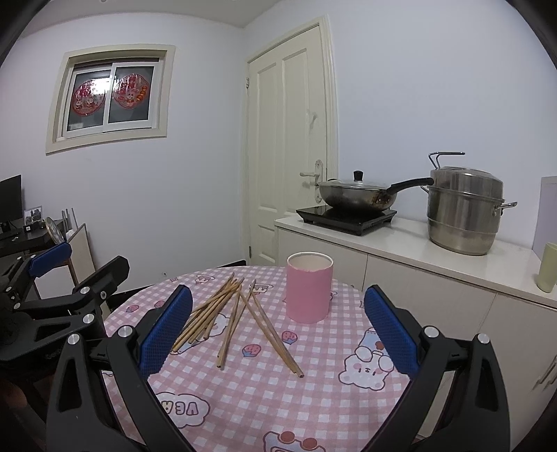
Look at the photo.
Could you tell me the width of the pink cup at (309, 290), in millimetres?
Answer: about 78 mm
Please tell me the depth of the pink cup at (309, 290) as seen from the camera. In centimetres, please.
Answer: about 33.6 cm
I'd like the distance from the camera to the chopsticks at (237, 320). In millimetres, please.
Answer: about 358 mm
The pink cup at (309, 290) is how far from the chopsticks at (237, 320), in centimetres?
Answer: about 14.2 cm
